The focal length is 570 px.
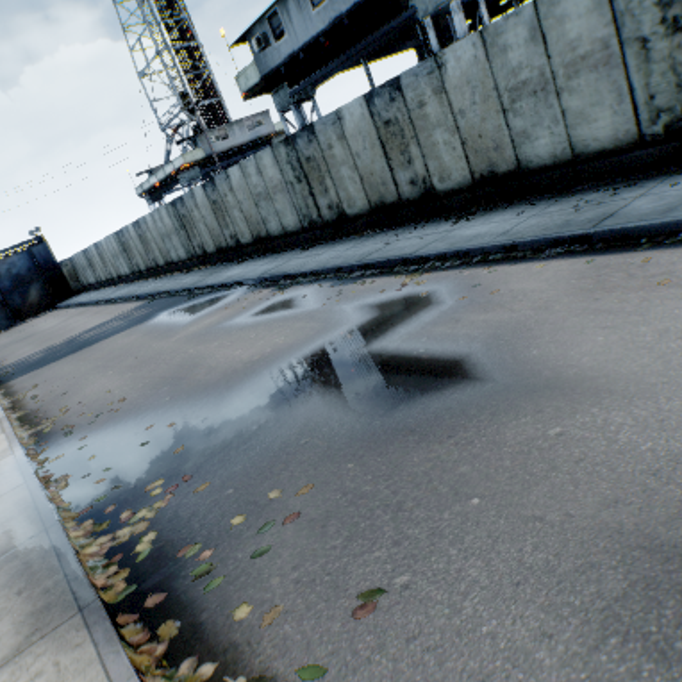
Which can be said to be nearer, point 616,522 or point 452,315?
point 616,522

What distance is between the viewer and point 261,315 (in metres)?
12.4

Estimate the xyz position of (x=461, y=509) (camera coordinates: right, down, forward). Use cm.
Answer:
(79, 113, 392)

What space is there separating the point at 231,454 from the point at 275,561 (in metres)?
2.16

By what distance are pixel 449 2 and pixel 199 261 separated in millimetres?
15466

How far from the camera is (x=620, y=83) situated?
10038 millimetres

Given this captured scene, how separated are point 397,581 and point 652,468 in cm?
171

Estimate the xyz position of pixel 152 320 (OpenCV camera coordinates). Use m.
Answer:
(-6.15, -0.67, 18.05)

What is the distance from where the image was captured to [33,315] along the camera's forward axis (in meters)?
48.7

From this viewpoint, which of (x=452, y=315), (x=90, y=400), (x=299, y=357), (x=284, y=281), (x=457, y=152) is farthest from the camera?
(x=284, y=281)

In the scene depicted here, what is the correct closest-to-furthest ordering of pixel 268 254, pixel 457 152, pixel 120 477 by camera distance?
pixel 120 477, pixel 457 152, pixel 268 254

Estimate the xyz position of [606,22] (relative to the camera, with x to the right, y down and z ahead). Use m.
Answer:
(4.28, -5.21, 9.76)

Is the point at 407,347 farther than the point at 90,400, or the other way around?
the point at 90,400

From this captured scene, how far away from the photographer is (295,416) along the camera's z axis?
6.41 m

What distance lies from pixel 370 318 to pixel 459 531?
551 centimetres

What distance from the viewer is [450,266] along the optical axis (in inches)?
401

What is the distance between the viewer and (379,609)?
3326 mm

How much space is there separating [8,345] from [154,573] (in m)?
31.6

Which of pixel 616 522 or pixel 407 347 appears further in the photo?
pixel 407 347

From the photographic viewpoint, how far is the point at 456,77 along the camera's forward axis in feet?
40.2

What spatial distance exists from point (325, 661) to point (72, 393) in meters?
10.7

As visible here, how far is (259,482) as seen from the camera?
17.2ft

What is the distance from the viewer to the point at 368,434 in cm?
539
